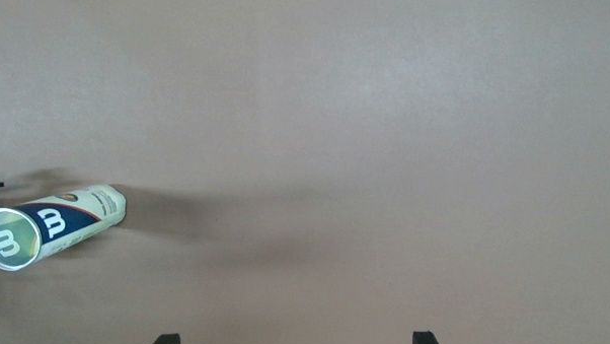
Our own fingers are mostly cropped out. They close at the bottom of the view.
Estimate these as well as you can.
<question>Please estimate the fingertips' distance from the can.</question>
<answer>442 millimetres</answer>
